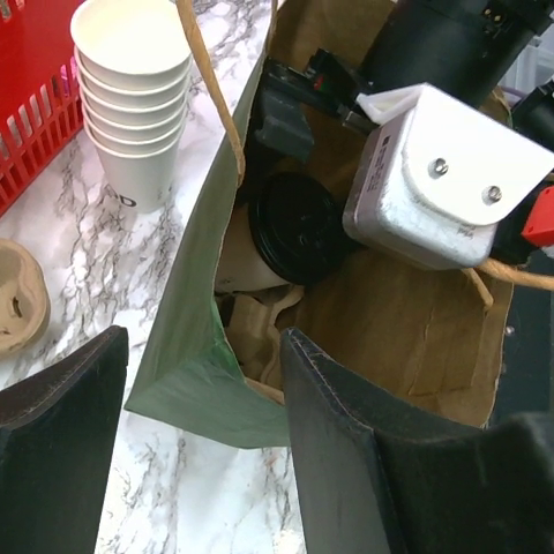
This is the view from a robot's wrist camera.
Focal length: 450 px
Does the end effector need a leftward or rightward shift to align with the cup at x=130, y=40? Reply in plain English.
I'm going with left.
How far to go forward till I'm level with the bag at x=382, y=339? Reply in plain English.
7.3 cm or so.
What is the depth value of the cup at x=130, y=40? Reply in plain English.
About 32.3 cm.
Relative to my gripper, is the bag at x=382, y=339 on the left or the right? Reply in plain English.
Confirmed: right.
